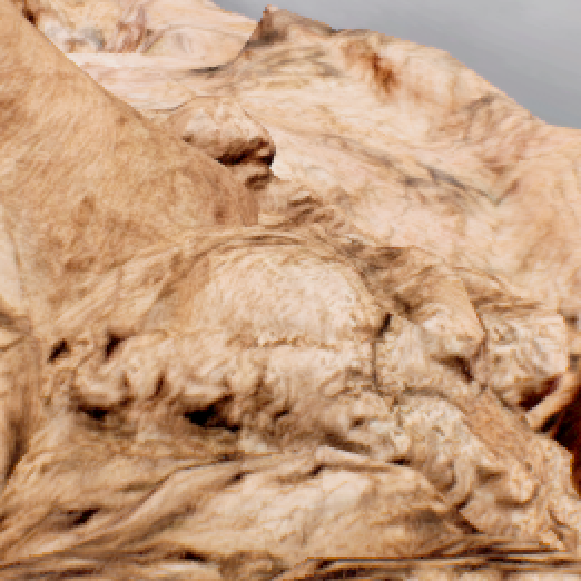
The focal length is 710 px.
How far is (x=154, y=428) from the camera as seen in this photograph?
10.6m

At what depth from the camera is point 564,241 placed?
873 inches

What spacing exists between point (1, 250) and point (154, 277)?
2.54 metres

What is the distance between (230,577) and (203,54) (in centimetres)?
3876

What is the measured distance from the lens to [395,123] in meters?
31.3

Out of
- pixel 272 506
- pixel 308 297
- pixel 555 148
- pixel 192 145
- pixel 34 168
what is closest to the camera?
pixel 272 506

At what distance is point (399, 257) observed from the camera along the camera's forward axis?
13.9 meters

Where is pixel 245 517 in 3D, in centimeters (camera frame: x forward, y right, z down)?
(760, -45, 210)

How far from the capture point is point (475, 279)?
15.7 m

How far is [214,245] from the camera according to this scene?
478 inches

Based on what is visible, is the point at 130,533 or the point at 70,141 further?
the point at 70,141

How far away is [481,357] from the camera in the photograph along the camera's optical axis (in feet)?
41.9

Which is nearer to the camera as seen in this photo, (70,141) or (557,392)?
(70,141)

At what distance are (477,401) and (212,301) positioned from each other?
16.1 feet

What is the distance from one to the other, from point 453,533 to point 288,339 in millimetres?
3479

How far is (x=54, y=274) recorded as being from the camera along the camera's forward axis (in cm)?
1226

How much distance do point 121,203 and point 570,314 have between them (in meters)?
12.7

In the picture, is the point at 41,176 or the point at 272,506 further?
the point at 41,176

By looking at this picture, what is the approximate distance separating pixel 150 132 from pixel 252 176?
412cm

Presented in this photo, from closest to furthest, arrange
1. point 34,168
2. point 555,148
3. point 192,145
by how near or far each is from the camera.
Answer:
point 34,168 → point 192,145 → point 555,148

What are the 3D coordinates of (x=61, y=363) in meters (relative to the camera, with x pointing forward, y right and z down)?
(11.61, -3.61, 1.04)

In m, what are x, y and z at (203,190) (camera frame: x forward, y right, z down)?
(13.89, -1.72, -2.03)

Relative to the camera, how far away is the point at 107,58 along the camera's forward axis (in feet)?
130
